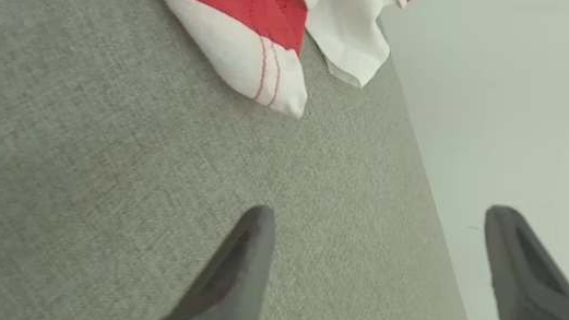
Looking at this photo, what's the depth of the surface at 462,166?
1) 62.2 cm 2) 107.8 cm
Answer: 1)
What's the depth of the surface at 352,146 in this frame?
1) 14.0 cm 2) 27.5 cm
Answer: 2)
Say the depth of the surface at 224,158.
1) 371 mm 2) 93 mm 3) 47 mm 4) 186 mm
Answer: 4)
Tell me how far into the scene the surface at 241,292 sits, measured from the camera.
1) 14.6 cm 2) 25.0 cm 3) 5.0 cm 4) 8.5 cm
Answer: 4)
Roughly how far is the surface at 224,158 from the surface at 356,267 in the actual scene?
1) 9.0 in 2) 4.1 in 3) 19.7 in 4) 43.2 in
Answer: 2)
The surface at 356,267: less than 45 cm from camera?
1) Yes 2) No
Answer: 1)
